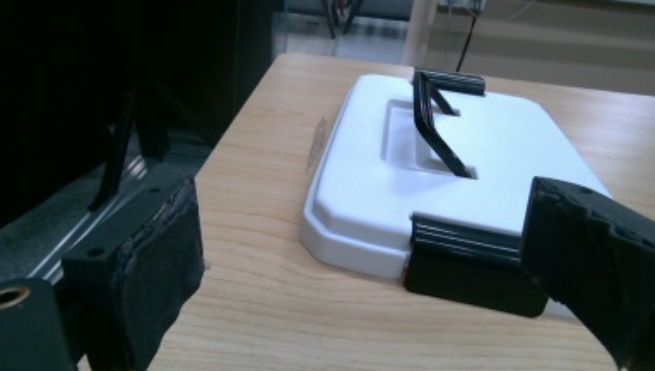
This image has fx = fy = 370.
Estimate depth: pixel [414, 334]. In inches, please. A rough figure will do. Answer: Approximately 6 in.
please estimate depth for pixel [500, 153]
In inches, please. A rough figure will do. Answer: Approximately 10 in.
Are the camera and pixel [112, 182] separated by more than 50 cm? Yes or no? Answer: Yes.
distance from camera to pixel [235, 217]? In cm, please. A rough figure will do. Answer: Approximately 21 cm.
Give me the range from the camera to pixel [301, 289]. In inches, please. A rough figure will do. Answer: Approximately 7 in.
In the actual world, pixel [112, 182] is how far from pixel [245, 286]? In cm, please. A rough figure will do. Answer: Approximately 124 cm.
